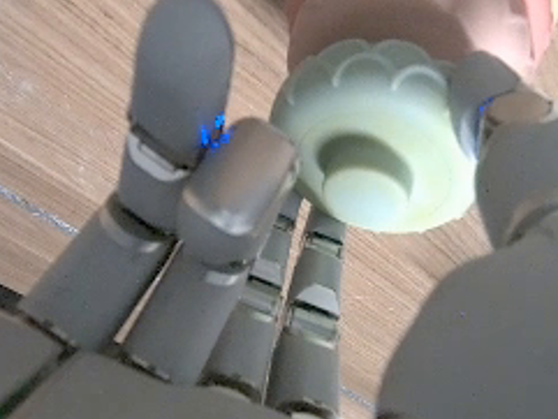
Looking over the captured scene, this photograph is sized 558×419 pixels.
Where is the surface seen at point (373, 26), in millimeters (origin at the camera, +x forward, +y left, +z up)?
(141, -25, 44)

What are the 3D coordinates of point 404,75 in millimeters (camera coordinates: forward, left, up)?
(122, -29, 28)

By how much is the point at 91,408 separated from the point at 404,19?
11.8 centimetres

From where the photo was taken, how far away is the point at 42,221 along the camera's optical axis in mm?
448

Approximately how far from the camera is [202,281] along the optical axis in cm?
9.6

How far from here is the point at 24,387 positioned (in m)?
0.067

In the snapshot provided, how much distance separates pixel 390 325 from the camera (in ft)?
1.409

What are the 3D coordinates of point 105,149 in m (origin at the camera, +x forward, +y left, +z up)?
(0.335, 0.111, 0.034)

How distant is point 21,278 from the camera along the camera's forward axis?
23.41 inches

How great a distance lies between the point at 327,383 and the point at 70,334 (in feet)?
0.216

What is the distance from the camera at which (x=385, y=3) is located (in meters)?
0.142

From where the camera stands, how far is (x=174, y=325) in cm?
9.1

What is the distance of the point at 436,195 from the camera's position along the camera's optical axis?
0.134 meters

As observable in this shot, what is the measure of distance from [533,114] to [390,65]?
38 mm

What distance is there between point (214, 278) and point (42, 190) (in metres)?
0.355

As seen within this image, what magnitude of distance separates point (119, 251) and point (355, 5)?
0.295 ft

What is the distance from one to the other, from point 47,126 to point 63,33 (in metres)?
0.086

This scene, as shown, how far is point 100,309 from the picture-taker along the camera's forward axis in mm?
87
